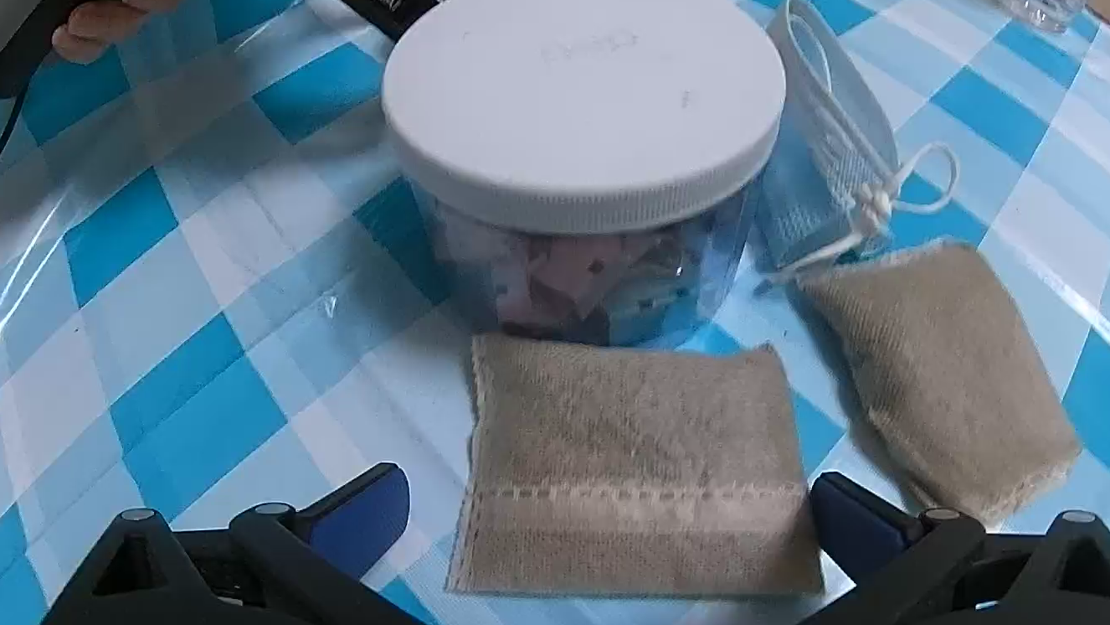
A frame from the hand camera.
In a left-right mirrored copy of the photo, which side of the grey folded cloth pouch is the blue face mask on, left or right? Answer: left
If the picture were flipped upside down, would the white lid be above the grey folded cloth pouch? Answer: no
Suppose the robot is aiming for the blue face mask but is positioned above the grey folded cloth pouch by mistake. To fix this, should it move right or left? Answer: right
